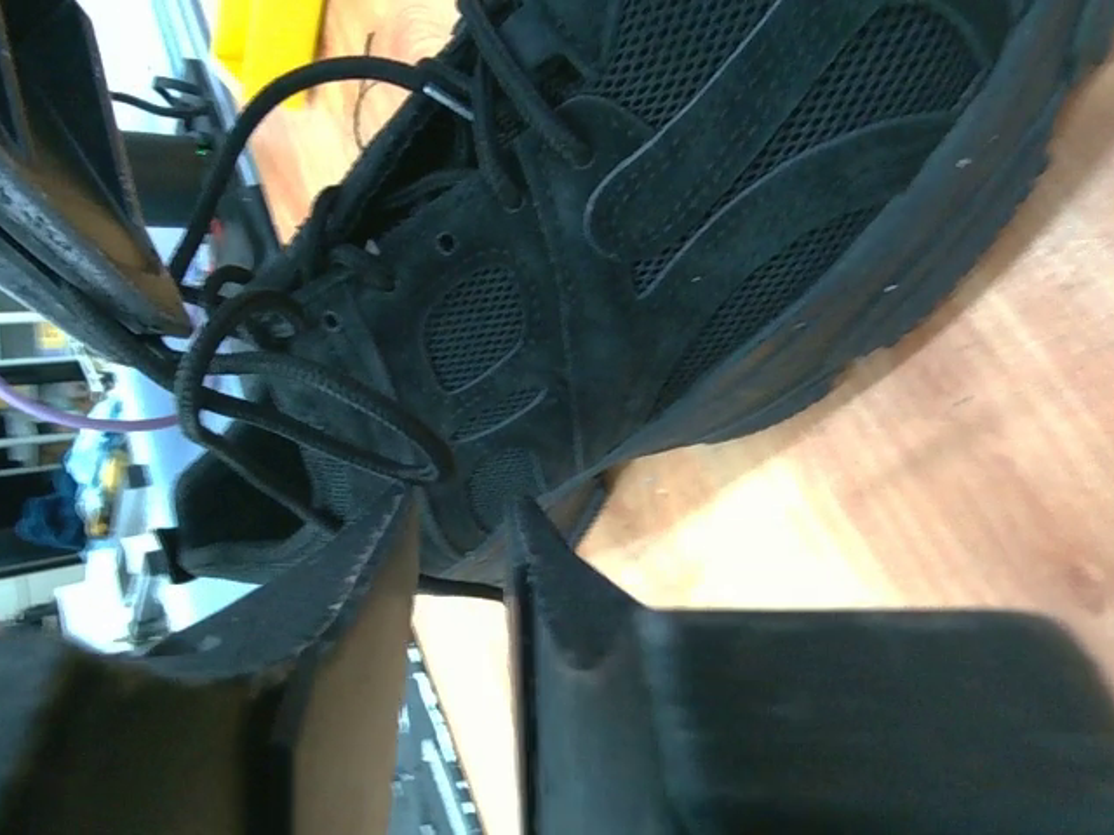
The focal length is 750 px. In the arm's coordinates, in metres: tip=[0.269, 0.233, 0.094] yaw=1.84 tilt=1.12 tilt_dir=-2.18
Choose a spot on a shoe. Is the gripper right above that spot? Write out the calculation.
Shoe: at (677, 192)
Where the gripper would land: (655, 468)
Offset right in the picture ≈ 0.037 m
Offset up in the picture ≈ 0.057 m
Picture right, in the arm's axes = (cos(yaw), sin(yaw)) = (cos(1.84), sin(1.84)) = (-0.266, 0.964)
Picture up, in the arm's axes = (-sin(yaw), cos(yaw)) = (-0.964, -0.266)
Move = offset right × picture right + offset up × picture up = 0.037 × (-0.266, 0.964) + 0.057 × (-0.964, -0.266) = (-0.065, 0.021) m
Goal = tip + move = (0.269, 0.233) + (-0.065, 0.021) = (0.204, 0.254) m
Length of the move = √((-0.065)² + 0.021²) = 0.068 m
Lined up (within 0.02 m)? 0.068 ≥ 0.02, so no
